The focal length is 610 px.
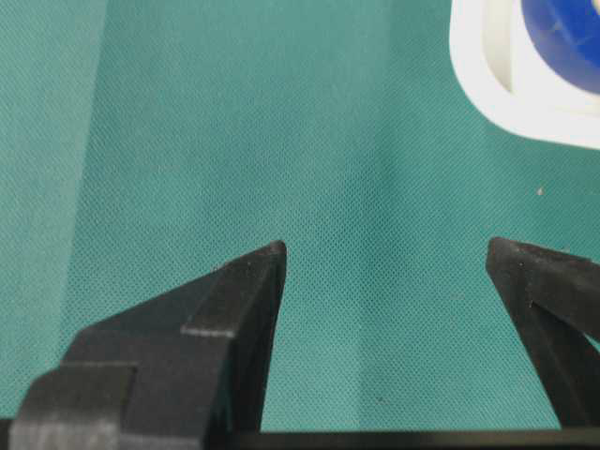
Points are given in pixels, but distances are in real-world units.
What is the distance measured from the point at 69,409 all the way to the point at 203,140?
6.53 inches

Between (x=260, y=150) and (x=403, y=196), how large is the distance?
0.190 ft

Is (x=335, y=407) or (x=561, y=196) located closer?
(x=335, y=407)

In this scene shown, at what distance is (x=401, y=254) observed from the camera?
9.18 inches

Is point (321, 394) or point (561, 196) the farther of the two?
point (561, 196)

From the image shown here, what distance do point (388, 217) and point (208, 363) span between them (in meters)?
0.163

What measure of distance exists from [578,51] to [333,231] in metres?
0.116

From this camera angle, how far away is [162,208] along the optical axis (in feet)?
0.725

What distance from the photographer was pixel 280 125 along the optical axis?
232 mm

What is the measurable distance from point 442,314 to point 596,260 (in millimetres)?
70

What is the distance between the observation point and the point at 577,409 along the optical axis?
124 mm

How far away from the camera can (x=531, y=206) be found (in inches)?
9.61

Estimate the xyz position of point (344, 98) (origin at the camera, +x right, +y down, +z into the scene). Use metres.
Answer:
(0.019, -0.052, 0.237)

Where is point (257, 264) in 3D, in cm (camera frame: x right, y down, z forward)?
(-0.8, 0.7, 12.9)

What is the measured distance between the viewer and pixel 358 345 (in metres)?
0.226

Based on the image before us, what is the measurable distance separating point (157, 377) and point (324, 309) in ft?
0.500

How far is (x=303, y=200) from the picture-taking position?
230mm

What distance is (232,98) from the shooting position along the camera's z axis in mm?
230

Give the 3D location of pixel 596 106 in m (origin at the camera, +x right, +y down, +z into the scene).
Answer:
(0.124, -0.053, 0.252)

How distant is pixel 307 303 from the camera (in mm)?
225
